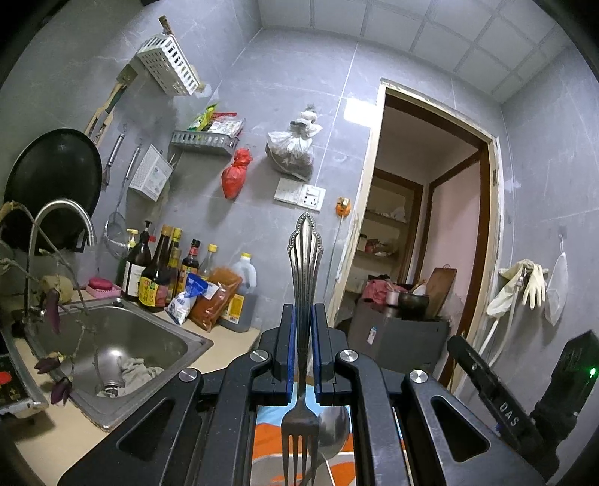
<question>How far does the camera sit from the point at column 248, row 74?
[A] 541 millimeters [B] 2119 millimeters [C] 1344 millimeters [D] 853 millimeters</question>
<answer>[D]</answer>
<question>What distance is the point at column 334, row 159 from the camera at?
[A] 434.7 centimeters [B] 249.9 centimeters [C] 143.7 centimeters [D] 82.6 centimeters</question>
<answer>[D]</answer>
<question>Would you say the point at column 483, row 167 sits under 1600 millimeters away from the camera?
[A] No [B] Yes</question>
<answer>[B]</answer>
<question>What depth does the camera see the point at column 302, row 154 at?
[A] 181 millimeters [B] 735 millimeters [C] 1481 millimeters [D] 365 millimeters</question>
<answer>[B]</answer>
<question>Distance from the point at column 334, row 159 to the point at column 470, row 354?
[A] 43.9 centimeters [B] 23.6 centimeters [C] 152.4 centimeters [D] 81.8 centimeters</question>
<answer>[D]</answer>
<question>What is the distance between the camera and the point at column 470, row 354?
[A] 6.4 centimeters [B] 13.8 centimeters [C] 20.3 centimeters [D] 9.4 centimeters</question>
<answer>[B]</answer>
